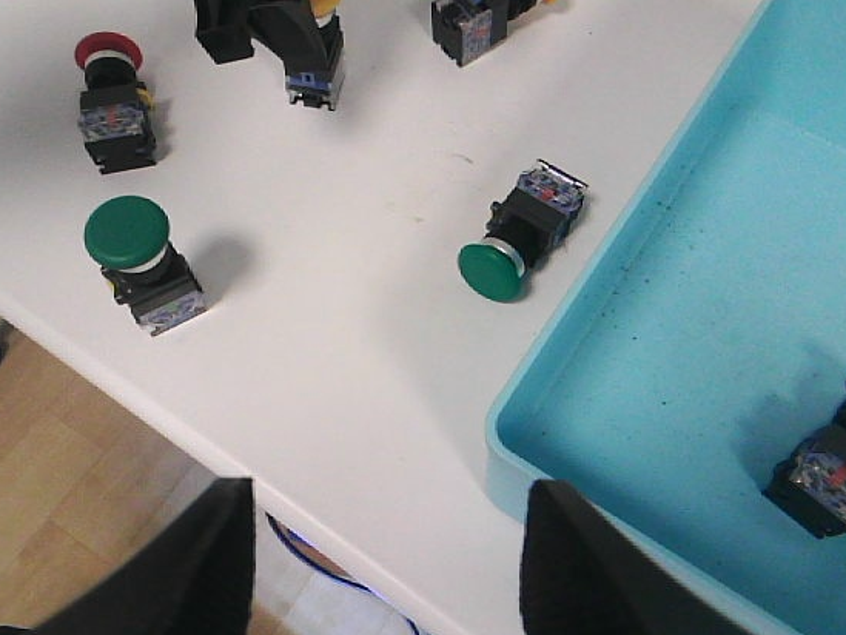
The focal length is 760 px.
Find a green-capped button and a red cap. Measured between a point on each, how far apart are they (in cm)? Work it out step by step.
Green-capped button: pixel (125, 233), depth ≈ 34.1 cm
Red cap: pixel (102, 40), depth ≈ 44.5 cm
Gap in the image plane ≈ 13.7 cm
Depth gap = 44.5 - 34.1 = 10.4 cm
Distance = sqrt(gap in the image plane^2 + depth gap^2) = sqrt(13.7^2 + 10.4^2) = 17.2 cm
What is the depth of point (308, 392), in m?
0.393
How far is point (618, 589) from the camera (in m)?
0.082
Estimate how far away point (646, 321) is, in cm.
40.1
